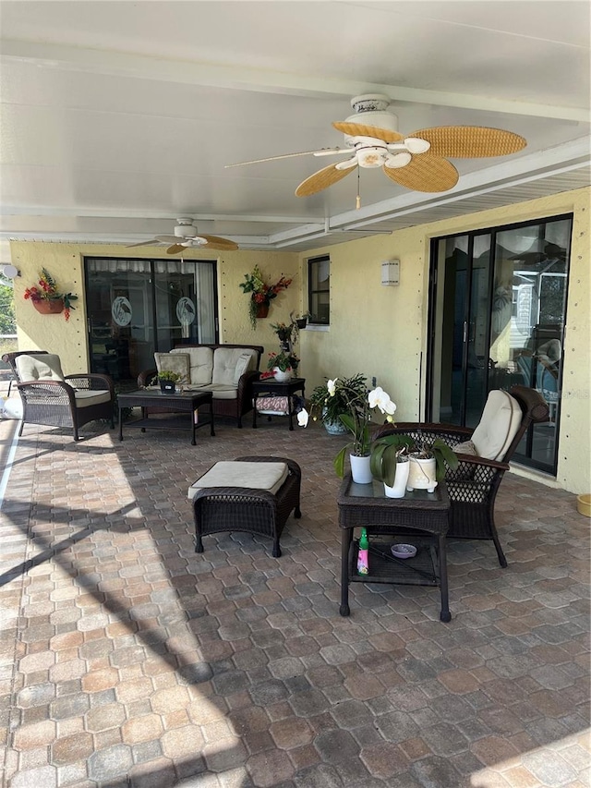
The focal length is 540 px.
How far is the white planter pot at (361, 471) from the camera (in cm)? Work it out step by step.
Opposite edges: (359, 455), (362, 484)
Real span ≈ 15.6 cm
Span in the image = √((362 − 359)² + (484 − 455)²) = 29 px
Distance = focal length × real span / span in the image = 540 × 15.6 / 29 = 290.5 cm
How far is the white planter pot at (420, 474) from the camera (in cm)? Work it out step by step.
Opposite edges: (422, 458), (422, 490)
Real span ≈ 16.5 cm
Span in the image = 490 − 458 = 32 px
Distance = focal length × real span / span in the image = 540 × 16.5 / 32 = 278.4 cm
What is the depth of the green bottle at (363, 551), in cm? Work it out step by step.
Opposite edges: (362, 528), (362, 575)
Real span ≈ 25.3 cm
Span in the image = 575 − 528 = 47 px
Distance = focal length × real span / span in the image = 540 × 25.3 / 47 = 290.7 cm
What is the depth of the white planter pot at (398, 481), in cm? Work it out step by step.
Opposite edges: (402, 459), (396, 499)
Real span ≈ 19.8 cm
Span in the image = √((402 − 396)² + (499 − 459)²) = 40 px
Distance = focal length × real span / span in the image = 540 × 19.8 / 40 = 267.3 cm
